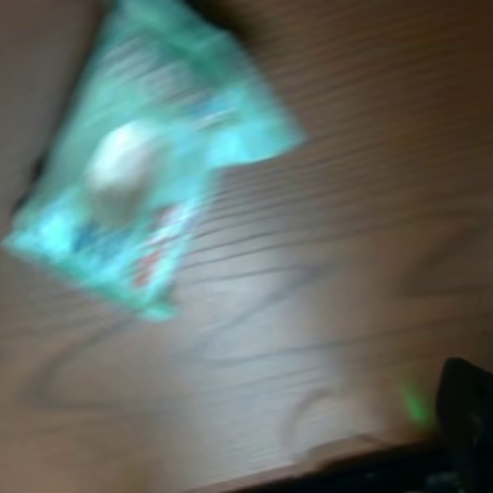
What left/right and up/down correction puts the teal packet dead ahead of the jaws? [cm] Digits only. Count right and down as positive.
(-0.8, -4.8)
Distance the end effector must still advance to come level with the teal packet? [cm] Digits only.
8.4
